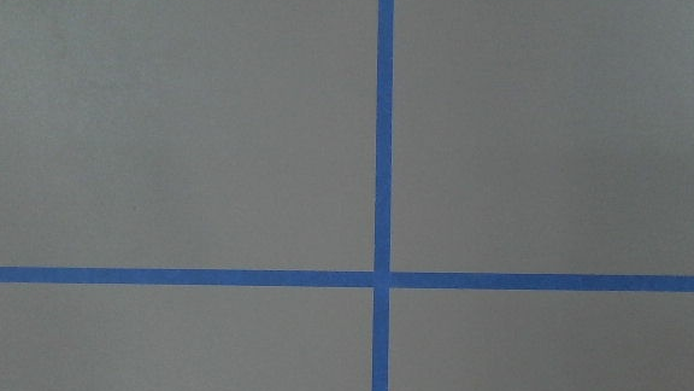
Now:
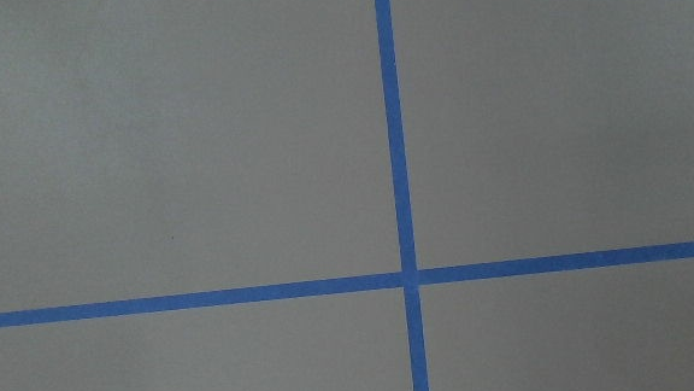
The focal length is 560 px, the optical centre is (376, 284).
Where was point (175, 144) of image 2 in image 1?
[151, 110]
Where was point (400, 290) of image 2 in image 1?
[370, 290]
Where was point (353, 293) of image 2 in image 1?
[320, 288]
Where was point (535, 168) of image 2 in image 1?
[523, 181]
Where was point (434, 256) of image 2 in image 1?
[409, 259]
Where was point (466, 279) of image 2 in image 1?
[440, 287]
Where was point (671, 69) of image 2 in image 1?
[669, 99]
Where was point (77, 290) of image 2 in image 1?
[24, 251]
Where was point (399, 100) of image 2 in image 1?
[391, 95]
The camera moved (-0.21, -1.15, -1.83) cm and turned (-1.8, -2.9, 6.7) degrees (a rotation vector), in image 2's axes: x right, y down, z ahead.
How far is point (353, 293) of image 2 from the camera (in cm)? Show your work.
Match in image 1: (320, 288)
Lens distortion: small
Without the rotation = (320, 288) rotated by (1.8, 2.9, -6.7) degrees = (348, 275)
Parallax in y = 275 − 293 = -18 px
Pixels from centre = 275 − 284 = -9 px
Depth = (focal length × move down − pixels from centre × move ahead) ÷ parallax = (560 × (-1.15) − (-9) × (-1.83)) ÷ (-18) = (-644 − 16.47) ÷ (-18) = -660.47 ÷ (-18) = 36.7 cm
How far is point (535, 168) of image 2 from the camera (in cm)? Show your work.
Match in image 1: (523, 181)
Lens distortion: small
Without the rotation = (523, 181) rotated by (1.8, 2.9, -6.7) degrees = (540, 143)
Parallax in y = 143 − 168 = -25 px
Pixels from centre = 143 − 284 = -141 px
Depth = (focal length × move down − pixels from centre × move ahead) ÷ parallax = (560 × (-1.15) − (-141) × (-1.83)) ÷ (-25) = (-644 − 258.03) ÷ (-25) = -902.03 ÷ (-25) = 36.1 cm
